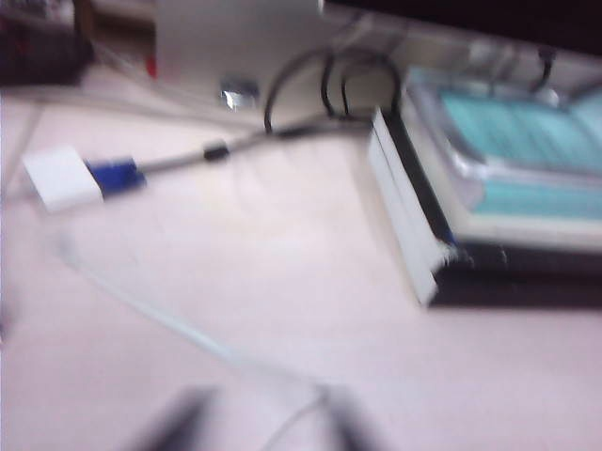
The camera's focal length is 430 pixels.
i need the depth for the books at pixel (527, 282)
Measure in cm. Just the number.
35.2
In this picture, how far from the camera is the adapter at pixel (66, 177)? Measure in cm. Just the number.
33.4
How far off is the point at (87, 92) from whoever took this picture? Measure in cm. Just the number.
43.2
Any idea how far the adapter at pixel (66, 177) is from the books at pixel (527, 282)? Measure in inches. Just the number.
14.9
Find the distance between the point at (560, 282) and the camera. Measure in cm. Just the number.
36.3
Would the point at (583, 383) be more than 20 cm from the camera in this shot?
yes
